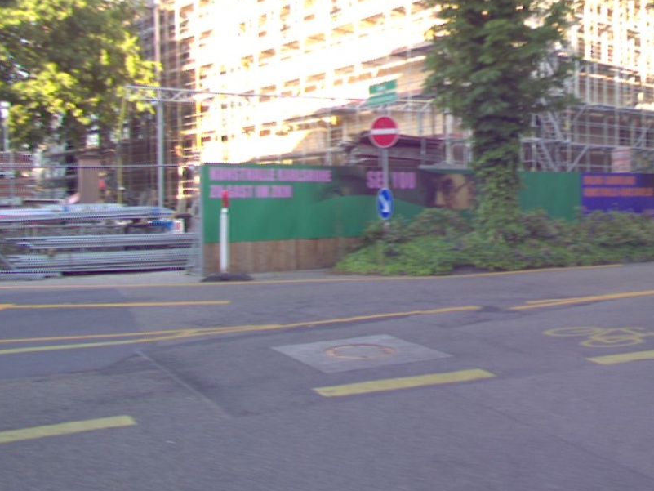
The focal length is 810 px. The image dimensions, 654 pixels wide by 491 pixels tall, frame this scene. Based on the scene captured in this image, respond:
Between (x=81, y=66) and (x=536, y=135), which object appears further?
(x=81, y=66)

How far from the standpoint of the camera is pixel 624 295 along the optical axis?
11.6m

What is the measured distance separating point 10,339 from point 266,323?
105 inches

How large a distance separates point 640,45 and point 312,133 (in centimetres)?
1887

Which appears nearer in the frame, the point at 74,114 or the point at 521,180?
the point at 521,180

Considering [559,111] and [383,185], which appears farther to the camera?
[383,185]

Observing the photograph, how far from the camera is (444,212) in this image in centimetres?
1675

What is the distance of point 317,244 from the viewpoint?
16773 mm

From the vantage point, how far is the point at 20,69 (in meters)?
43.1

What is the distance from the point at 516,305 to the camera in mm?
10623

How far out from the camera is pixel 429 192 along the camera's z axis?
18.5 metres

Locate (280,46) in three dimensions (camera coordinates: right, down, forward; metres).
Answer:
(-2.43, -10.53, 44.84)

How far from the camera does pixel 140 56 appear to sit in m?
52.3

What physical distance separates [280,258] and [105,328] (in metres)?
6.85

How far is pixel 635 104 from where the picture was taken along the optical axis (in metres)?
44.8

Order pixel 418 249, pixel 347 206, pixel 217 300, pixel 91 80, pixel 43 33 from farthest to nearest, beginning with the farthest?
pixel 91 80
pixel 43 33
pixel 347 206
pixel 418 249
pixel 217 300

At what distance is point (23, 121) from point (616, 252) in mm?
33819

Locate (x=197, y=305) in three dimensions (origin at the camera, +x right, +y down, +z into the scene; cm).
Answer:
(-167, 78, 1126)

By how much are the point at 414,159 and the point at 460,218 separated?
11.5 ft

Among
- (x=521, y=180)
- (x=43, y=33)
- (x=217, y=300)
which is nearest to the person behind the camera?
(x=217, y=300)

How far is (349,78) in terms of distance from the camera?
136 feet

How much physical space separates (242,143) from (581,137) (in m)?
21.0

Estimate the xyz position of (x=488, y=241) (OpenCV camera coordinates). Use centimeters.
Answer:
(312, -7, 1535)
